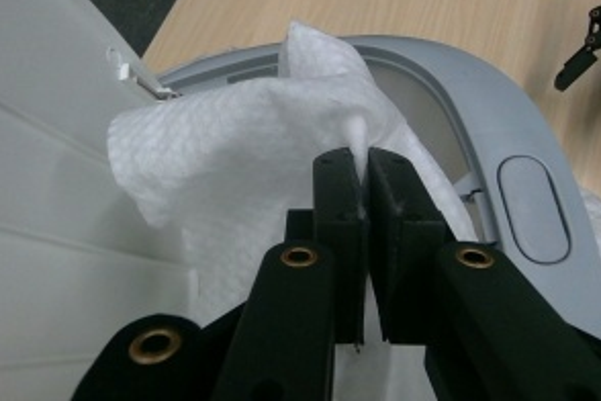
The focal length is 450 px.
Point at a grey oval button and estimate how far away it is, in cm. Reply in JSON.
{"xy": [540, 232], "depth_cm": 16.3}
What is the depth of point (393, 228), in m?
0.08
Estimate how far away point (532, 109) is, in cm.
18.5
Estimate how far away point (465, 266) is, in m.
0.07
